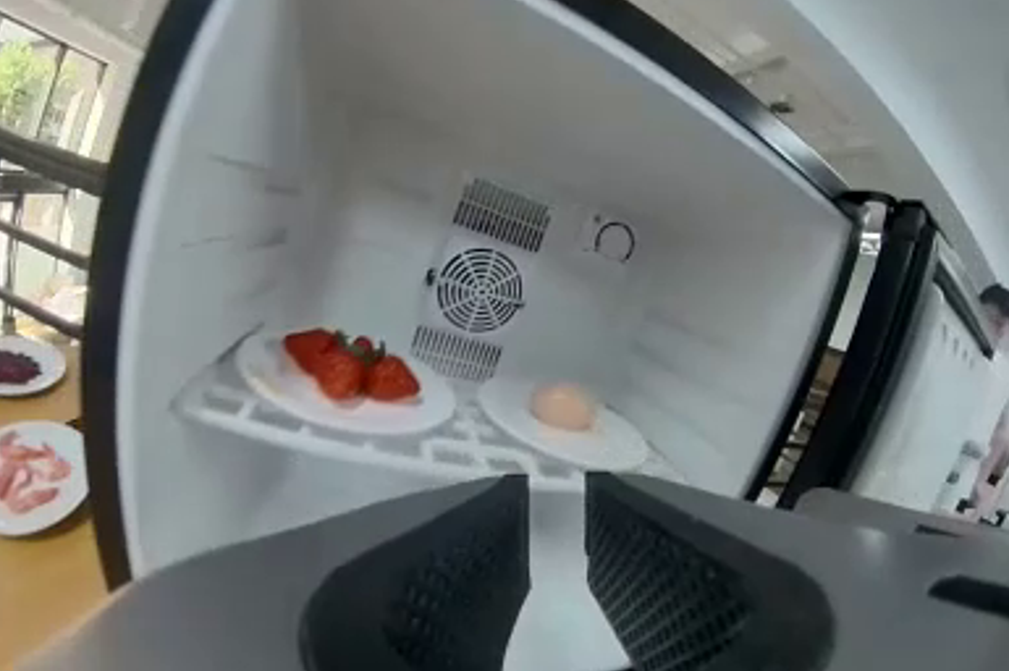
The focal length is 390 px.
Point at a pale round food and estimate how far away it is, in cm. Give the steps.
Pixel: (564, 412)
Edges: (530, 407), (596, 407)
Apparent span = 596 - 530 = 66 px
Actual span ≈ 5.6 cm
Depth = focal length × actual span / apparent span = 390 × 5.6 / 66 = 33.1 cm
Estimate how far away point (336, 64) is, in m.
0.205
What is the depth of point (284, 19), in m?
0.136
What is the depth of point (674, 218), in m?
0.364
